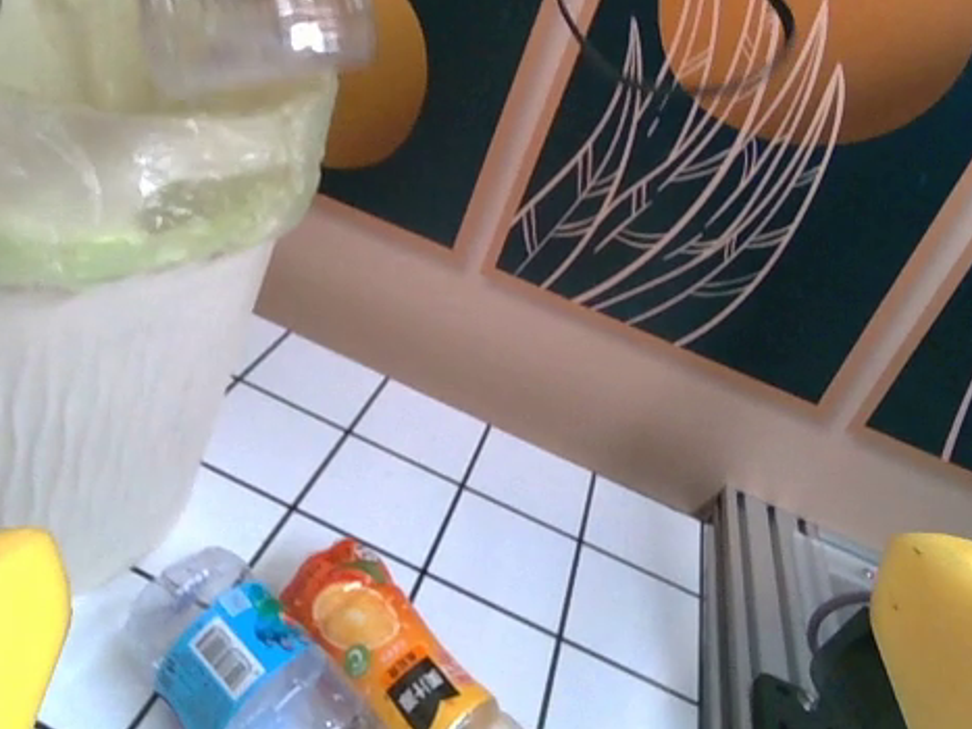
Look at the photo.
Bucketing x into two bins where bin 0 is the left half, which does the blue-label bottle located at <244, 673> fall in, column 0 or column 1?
column 0
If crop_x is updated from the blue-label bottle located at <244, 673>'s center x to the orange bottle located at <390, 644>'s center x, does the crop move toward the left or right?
right
